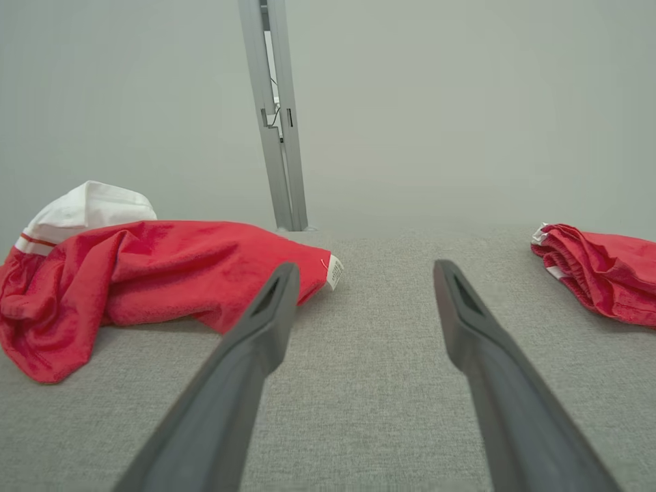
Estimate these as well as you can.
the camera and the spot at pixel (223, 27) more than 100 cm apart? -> No.
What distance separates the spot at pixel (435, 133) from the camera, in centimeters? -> I'd estimate 68 cm.
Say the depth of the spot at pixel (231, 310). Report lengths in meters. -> Maybe 0.27 m.
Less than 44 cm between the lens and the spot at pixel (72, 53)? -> No.
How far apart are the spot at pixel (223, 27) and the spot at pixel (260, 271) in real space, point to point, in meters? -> I'd say 0.57 m.
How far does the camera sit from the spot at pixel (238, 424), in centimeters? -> 7 cm.
